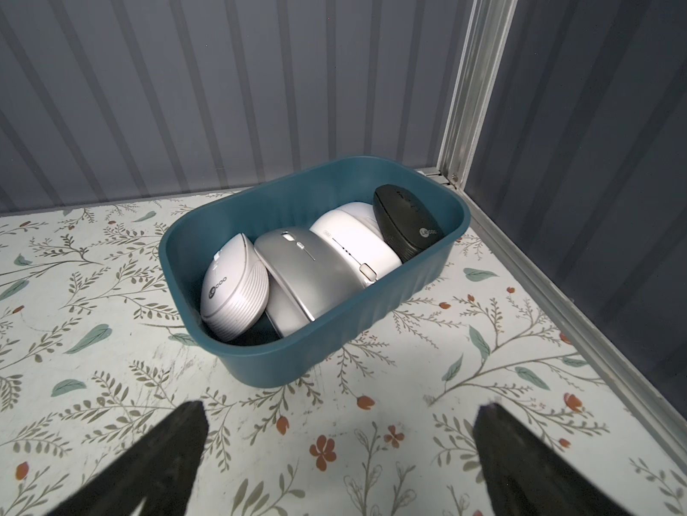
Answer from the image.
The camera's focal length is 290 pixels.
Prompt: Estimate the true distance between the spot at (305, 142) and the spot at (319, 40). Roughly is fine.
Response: ~12 cm.

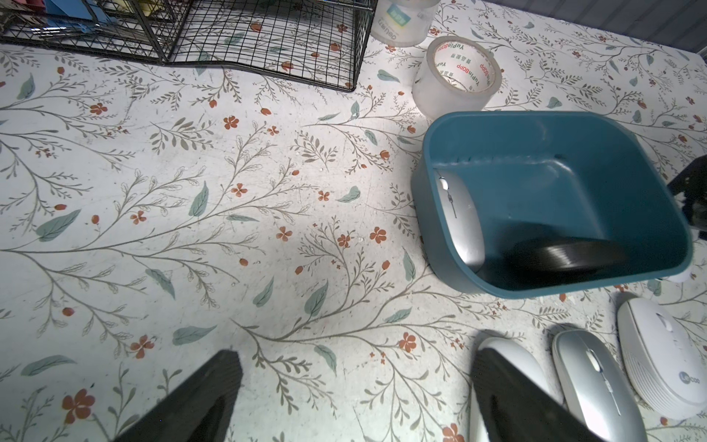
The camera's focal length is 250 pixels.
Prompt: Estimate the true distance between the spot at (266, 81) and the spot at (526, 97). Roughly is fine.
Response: ~36 cm.

